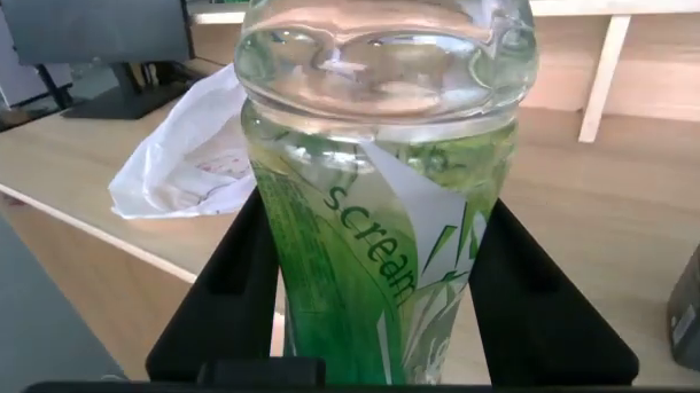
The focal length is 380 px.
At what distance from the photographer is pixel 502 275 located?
9.1cm

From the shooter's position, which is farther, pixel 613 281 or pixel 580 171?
pixel 580 171

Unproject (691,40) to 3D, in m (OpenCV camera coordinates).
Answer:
(0.415, -0.190, 0.466)

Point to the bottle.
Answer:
[379,219]

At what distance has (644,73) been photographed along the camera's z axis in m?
0.51

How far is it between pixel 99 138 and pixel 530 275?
0.88 m

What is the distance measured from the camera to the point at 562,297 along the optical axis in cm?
7.9

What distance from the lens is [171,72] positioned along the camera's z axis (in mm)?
961

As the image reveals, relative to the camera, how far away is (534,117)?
577mm

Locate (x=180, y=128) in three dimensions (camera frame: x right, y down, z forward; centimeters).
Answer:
(-25.1, -10.1, 55.4)

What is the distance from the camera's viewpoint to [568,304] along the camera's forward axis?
78 millimetres

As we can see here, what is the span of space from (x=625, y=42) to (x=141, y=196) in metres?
0.66

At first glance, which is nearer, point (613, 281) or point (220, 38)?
point (613, 281)

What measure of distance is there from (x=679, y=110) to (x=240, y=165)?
60.7 cm

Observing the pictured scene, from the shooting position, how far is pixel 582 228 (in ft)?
1.22

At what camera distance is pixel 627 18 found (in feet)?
1.38

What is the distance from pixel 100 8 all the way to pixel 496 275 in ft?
3.24
